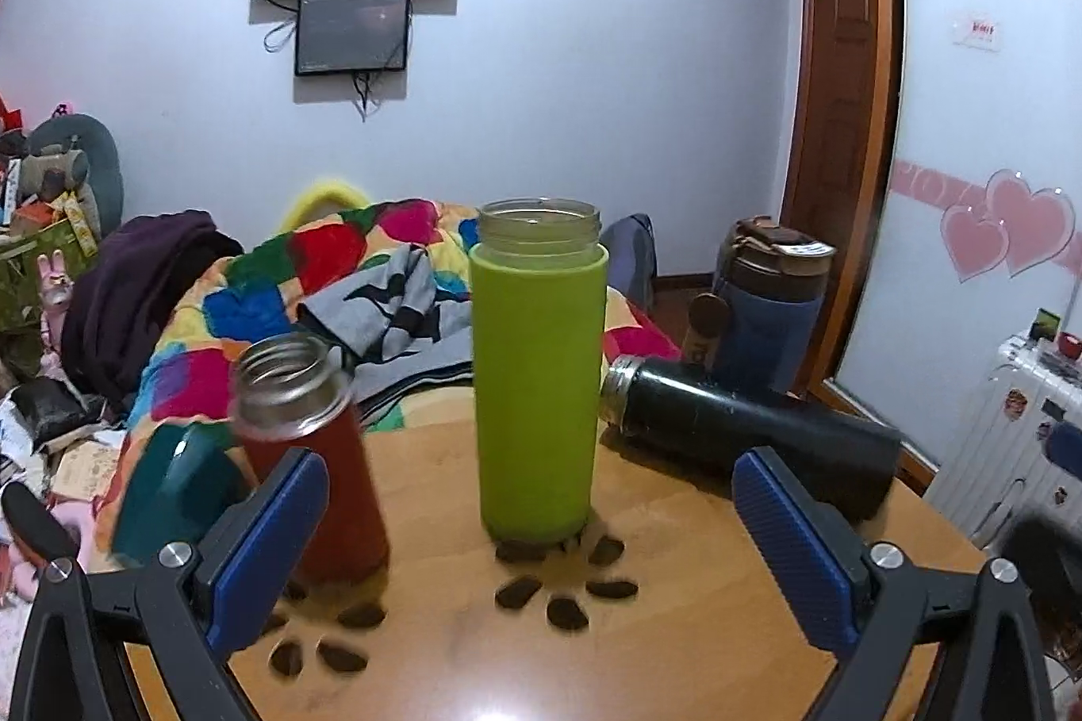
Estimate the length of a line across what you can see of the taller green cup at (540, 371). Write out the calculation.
Actual span ≈ 5.9 cm
Endpoints: (473, 371), (600, 371)
Span in the image = 600 - 473 = 127 px
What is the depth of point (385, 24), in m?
1.438
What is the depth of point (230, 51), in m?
1.326
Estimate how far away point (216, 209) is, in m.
1.548
